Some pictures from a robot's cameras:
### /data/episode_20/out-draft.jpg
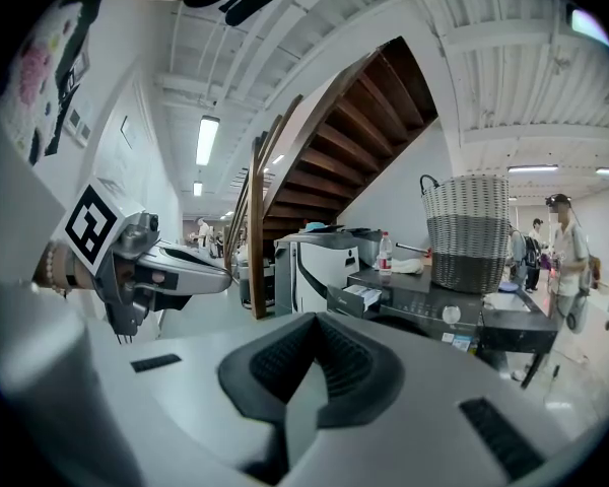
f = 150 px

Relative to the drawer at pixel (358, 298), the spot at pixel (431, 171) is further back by 0.86 m.
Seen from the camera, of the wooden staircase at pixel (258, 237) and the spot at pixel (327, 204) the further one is the spot at pixel (327, 204).
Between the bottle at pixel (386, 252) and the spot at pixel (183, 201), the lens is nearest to the bottle at pixel (386, 252).
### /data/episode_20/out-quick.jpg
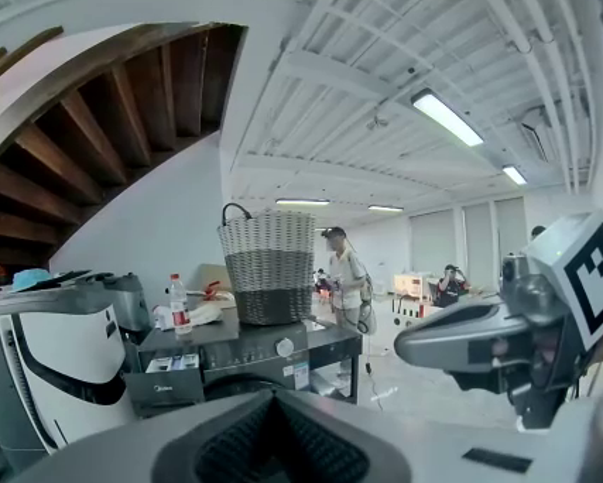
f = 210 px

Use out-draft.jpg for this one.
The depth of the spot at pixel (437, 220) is 0.48 m.
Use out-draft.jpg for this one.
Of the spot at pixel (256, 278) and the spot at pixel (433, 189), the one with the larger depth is the spot at pixel (256, 278).
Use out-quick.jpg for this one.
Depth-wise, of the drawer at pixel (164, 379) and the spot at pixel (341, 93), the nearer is the drawer at pixel (164, 379).
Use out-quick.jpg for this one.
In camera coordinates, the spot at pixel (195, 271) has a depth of 1.87 m.
